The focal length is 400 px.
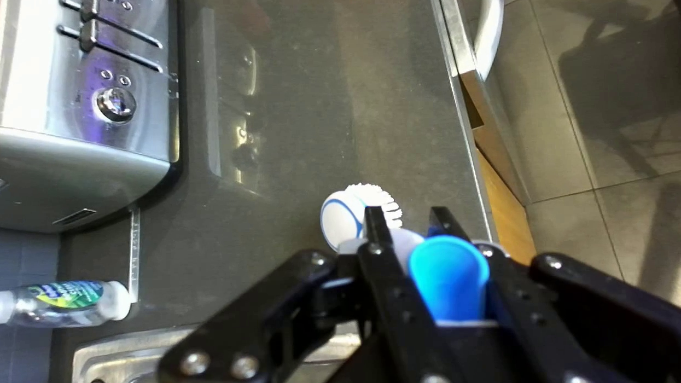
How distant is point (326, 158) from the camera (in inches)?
14.99

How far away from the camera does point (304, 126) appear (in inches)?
15.82

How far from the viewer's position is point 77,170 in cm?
38.9

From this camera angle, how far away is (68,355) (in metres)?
0.537

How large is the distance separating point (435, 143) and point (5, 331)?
1.952 feet

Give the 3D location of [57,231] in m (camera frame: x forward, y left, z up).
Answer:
(0.523, 0.371, -0.052)

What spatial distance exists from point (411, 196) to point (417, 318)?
9.68 inches

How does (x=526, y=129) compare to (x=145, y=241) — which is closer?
(x=145, y=241)

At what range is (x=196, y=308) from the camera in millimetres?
433

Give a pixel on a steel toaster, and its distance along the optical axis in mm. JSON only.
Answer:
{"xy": [80, 105], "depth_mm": 382}

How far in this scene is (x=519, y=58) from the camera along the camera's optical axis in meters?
1.172

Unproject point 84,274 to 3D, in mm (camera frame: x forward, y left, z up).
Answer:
(553, 354, -115)

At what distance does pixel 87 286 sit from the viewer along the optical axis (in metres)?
0.468

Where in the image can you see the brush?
(341, 218)

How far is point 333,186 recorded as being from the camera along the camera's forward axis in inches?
14.61

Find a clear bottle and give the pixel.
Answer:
[58,303]

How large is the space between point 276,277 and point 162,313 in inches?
16.25

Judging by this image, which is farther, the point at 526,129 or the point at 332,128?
the point at 526,129

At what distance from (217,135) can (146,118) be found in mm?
76
